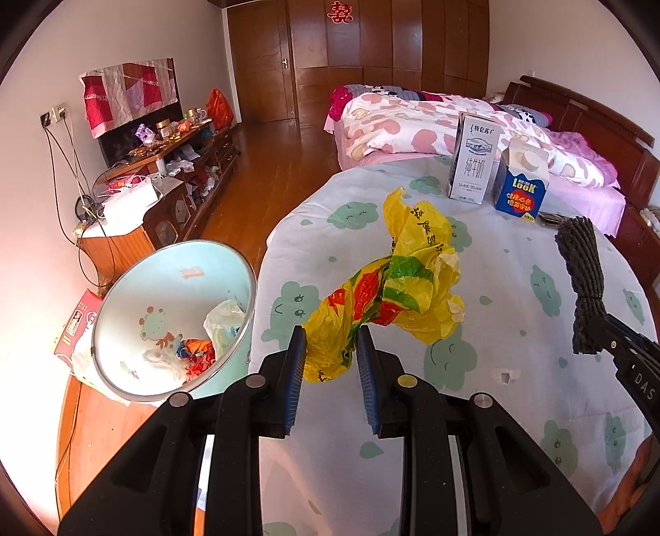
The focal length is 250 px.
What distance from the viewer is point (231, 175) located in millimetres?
1881

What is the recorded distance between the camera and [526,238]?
0.867 ft

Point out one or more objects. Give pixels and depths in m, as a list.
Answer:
- pale blue trash bin [165, 289]: 0.319 m
- cluttered wooden cabinet [165, 173]: 0.967 m
- crumpled yellow plastic bag [404, 280]: 0.115 m

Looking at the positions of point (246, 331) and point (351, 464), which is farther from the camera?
point (246, 331)

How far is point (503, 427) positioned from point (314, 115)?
3546 mm

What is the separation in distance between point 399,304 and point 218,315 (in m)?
0.191

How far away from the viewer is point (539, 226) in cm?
28.3

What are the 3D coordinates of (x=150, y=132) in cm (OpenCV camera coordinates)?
(-98.5, -76.2, 97.8)

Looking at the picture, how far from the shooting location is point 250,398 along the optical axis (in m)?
0.067

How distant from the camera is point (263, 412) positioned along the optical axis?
0.217ft

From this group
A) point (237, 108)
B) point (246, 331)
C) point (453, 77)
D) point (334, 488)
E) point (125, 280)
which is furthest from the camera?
point (237, 108)

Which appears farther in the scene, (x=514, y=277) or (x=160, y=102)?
(x=160, y=102)

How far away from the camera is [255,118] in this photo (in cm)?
324.8

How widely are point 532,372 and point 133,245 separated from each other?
123.9cm

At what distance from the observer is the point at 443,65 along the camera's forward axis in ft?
7.445

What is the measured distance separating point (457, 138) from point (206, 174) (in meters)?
1.574

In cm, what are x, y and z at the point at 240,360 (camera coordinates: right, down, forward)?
(-7.9, 7.8, 20.5)

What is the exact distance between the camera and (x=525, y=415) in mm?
125
